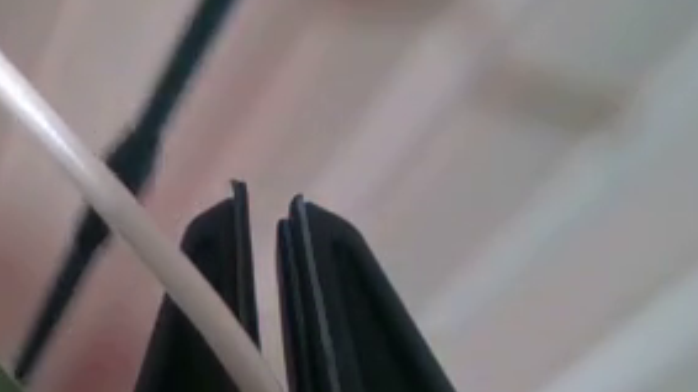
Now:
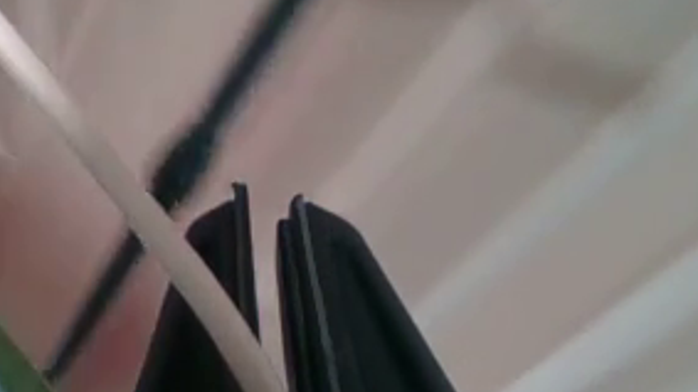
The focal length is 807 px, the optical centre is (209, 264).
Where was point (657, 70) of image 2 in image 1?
[634, 91]
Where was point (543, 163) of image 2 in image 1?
[523, 190]
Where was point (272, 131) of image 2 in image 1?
[241, 159]
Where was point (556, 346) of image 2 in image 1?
[546, 382]
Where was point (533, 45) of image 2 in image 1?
[504, 67]
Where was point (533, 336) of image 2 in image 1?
[523, 371]
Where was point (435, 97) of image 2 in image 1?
[406, 122]
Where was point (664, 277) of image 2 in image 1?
[654, 308]
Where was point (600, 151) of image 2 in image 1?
[580, 176]
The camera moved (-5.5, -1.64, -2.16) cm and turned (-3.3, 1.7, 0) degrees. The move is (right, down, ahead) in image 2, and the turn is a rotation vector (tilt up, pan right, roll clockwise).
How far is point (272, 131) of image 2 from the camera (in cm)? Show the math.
In image 1: (241, 159)
Lens distortion: small
With the camera's turn undone = (241, 159) rotated by (3.3, -1.7, 0) degrees = (217, 111)
Parallax in x = 217 − 272 = -55 px
Pixels from centre = 217 − 209 = 8 px
Depth = (focal length × move right − pixels from centre × move ahead) ÷ parallax = (807 × (-5.5) − 8 × (-2.16)) ÷ (-55) = (-4438.5 − (-17.28)) ÷ (-55) = -4421.22 ÷ (-55) = 80.4 cm
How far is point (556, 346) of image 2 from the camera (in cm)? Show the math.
In image 1: (546, 382)
Lens distortion: small
With the camera's turn undone = (546, 382) rotated by (3.3, -1.7, 0) degrees = (516, 334)
Parallax in x = 516 − 556 = -40 px
Pixels from centre = 516 − 209 = 307 px
Depth = (focal length × move right − pixels from centre × move ahead) ÷ parallax = (807 × (-5.5) − 307 × (-2.16)) ÷ (-40) = (-4438.5 − (-663.12)) ÷ (-40) = -3775.38 ÷ (-40) = 94.4 cm
